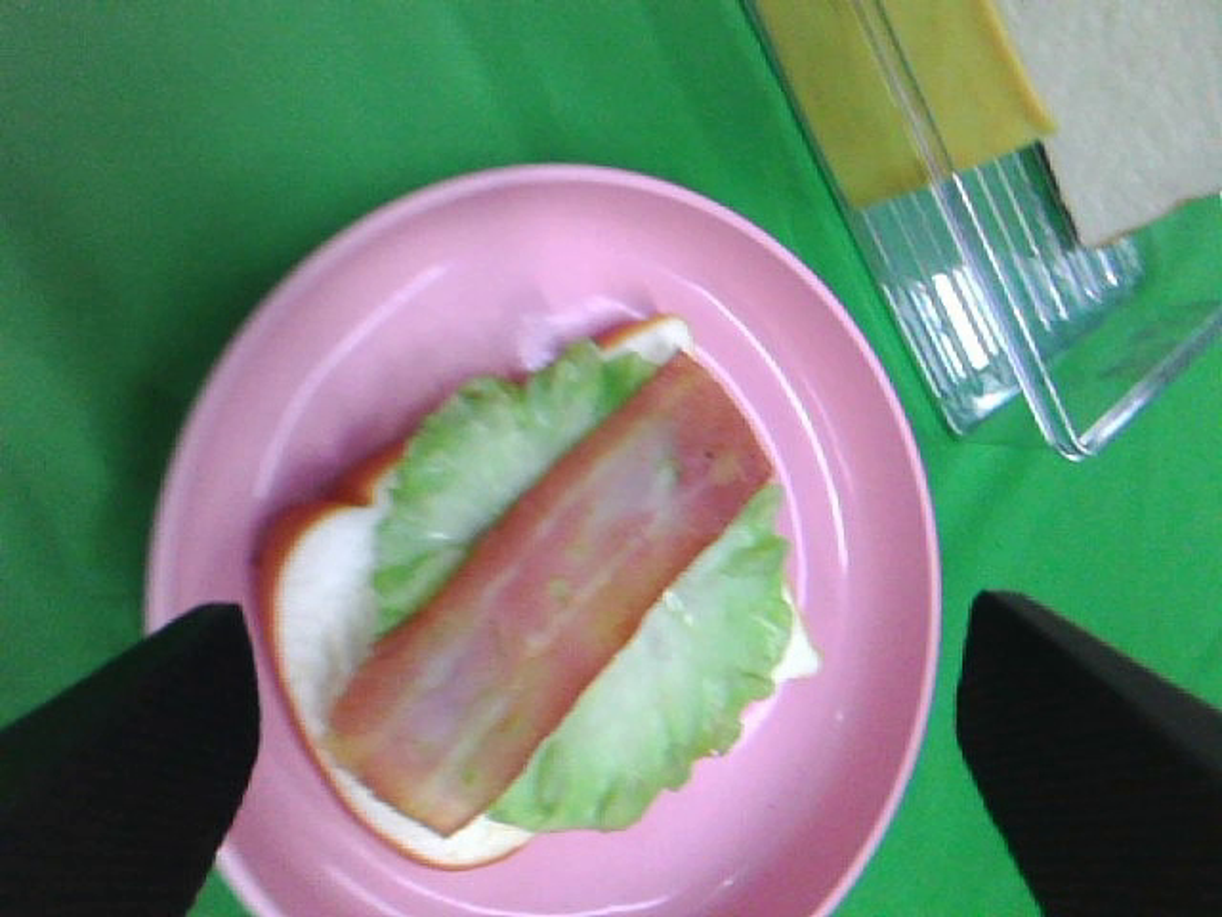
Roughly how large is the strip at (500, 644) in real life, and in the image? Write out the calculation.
True span ≈ 12.4 cm
Edge pixels: (376, 793), (718, 387)
Span in pixels = √((718 - 376)² + (793 - 387)²) = 531 px
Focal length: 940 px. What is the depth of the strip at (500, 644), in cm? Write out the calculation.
Depth = focal length · true span / span in pixels = 940 · 12.4 / 531 = 22.0 cm
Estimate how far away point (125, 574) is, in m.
0.210
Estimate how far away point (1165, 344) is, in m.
0.326
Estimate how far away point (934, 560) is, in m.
0.279
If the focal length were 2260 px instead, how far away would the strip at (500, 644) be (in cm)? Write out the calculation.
Depth = focal length · true span / span in pixels = 2260 · 12.4 / 531 = 52.8 cm
